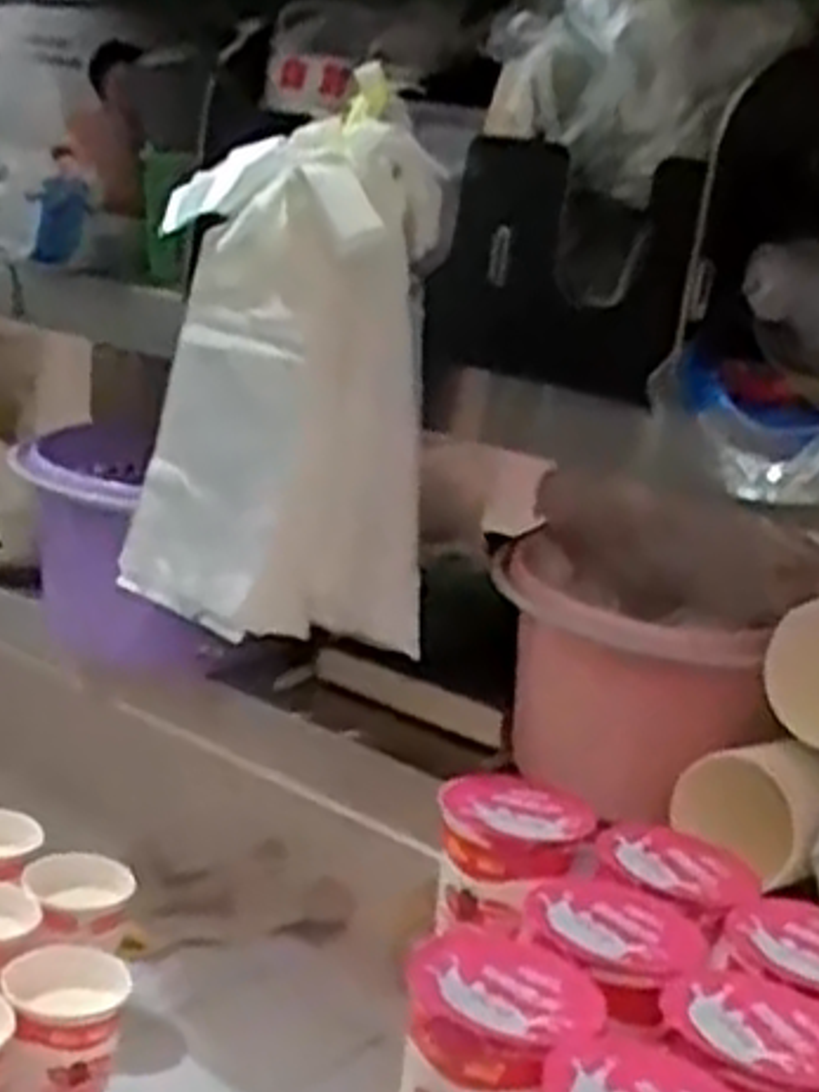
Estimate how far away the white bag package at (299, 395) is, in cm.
77.8
